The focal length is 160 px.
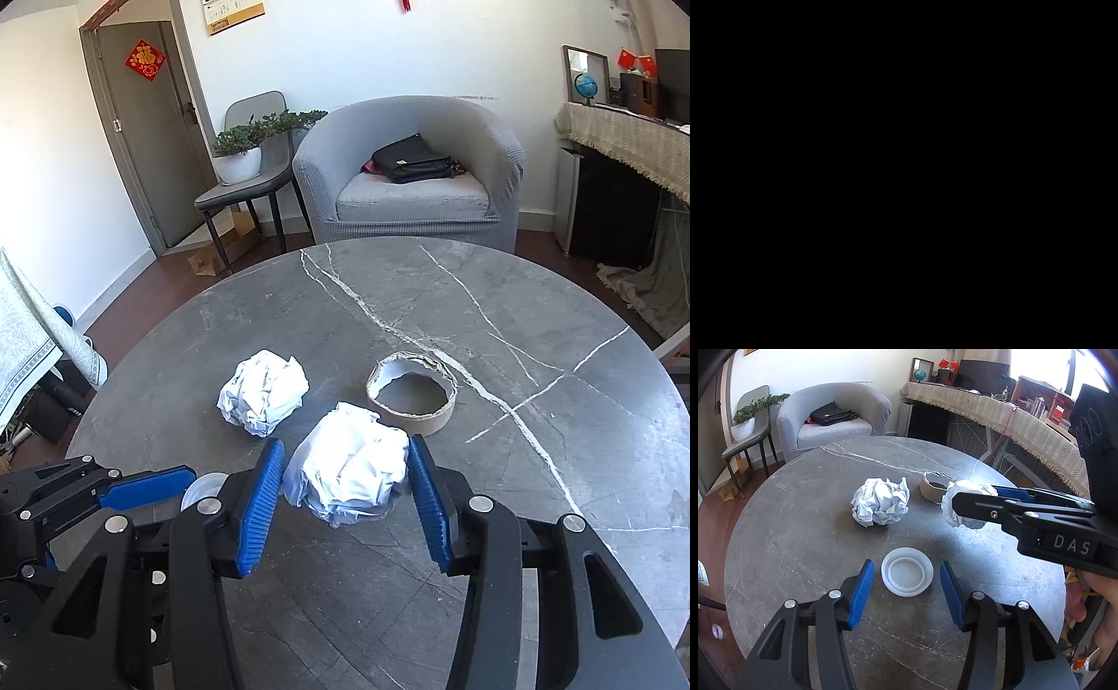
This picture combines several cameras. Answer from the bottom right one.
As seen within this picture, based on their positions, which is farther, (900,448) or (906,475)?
(900,448)

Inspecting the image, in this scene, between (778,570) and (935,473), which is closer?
(778,570)

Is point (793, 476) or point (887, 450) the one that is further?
point (887, 450)

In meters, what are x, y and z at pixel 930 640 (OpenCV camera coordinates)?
(0.018, 0.086, 0.094)

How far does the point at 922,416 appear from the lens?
1246 millimetres

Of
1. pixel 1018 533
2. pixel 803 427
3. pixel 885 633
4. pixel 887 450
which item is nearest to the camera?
pixel 1018 533

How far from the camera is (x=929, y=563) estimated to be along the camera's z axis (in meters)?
0.127

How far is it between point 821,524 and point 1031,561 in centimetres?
25.0

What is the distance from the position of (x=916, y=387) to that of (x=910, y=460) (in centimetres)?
135.4

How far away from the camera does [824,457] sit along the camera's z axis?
0.771 ft

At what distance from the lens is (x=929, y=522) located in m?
0.171

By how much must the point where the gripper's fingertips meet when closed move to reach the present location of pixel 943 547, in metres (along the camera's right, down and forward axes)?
(0.036, -0.011, 0.022)

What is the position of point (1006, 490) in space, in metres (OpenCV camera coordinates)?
(0.095, -0.030, 0.130)

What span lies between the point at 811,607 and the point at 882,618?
53 millimetres

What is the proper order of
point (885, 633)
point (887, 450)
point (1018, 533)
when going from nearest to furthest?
point (1018, 533) < point (885, 633) < point (887, 450)

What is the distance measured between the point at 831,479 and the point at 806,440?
2.626ft

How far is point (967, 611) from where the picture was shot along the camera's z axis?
0.217ft

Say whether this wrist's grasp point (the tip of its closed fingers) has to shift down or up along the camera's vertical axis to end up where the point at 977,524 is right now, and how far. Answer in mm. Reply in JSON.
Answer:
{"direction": "up", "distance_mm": 33}

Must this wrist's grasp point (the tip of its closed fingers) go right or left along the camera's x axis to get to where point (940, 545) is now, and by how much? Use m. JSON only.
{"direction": "right", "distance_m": 0.033}

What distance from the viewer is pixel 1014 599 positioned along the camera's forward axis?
120mm

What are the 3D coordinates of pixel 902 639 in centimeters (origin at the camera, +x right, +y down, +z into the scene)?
(-0.3, 8.3, 9.3)

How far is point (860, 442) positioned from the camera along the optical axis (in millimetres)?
290

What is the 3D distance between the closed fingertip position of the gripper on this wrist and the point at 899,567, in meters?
0.006

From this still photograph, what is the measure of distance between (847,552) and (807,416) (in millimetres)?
1320

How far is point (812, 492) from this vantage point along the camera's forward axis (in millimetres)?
176

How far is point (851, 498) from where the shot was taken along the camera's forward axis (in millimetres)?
177

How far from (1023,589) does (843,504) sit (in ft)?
0.719
